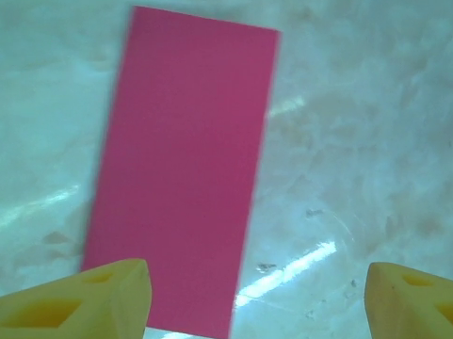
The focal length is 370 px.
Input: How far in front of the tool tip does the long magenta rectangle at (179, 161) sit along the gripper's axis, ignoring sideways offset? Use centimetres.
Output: 13.8 cm.
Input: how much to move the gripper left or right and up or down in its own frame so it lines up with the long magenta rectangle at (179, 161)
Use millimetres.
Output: Left 51 mm; down 42 mm.
